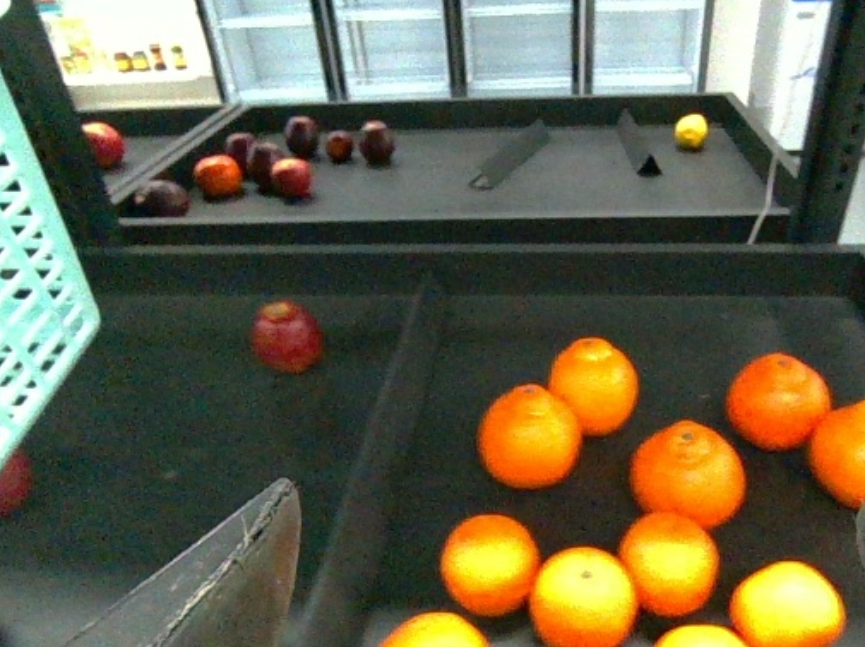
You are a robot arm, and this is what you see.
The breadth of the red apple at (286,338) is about 0.081 m.
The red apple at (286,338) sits 0.799 m from the camera.
